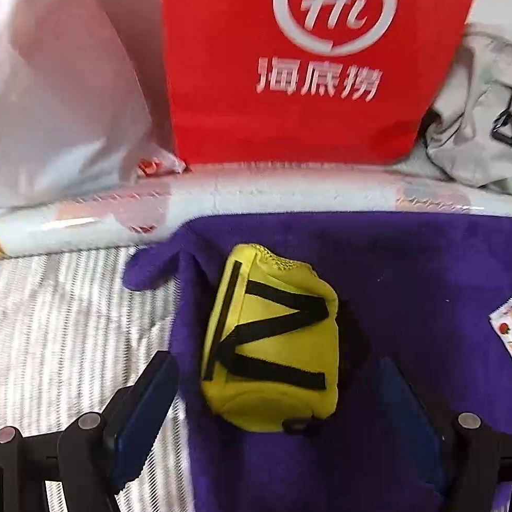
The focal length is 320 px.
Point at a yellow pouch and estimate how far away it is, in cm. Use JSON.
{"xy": [272, 345], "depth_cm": 16.4}
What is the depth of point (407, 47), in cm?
18.4
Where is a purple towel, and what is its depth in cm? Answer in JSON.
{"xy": [430, 286], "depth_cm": 23.1}
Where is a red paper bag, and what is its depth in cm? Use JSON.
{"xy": [316, 41], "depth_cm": 17.7}
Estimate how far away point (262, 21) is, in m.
0.161
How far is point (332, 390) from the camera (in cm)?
15.3
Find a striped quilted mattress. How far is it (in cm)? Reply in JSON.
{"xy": [25, 327], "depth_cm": 17.1}
